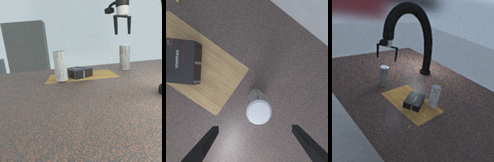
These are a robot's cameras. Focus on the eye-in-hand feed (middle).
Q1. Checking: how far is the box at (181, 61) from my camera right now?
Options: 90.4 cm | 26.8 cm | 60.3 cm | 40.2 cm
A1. 26.8 cm

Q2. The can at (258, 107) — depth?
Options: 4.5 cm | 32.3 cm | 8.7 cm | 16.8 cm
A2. 16.8 cm

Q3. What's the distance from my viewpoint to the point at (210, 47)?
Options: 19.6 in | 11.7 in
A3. 11.7 in

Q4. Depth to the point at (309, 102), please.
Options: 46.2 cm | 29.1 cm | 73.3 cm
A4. 29.1 cm

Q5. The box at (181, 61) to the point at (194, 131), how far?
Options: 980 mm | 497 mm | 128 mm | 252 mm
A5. 252 mm

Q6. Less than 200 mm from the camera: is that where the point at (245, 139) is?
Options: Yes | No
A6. No

